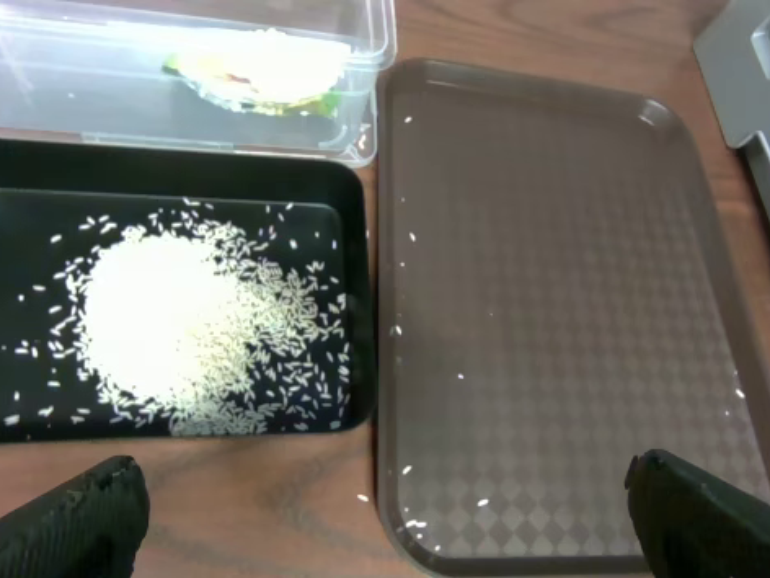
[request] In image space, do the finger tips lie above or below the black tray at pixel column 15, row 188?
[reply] below
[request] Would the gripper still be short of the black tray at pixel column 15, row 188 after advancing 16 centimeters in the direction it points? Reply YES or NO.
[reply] YES
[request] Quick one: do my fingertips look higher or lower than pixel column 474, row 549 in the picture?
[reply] higher
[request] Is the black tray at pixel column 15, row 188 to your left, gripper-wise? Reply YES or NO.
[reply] YES
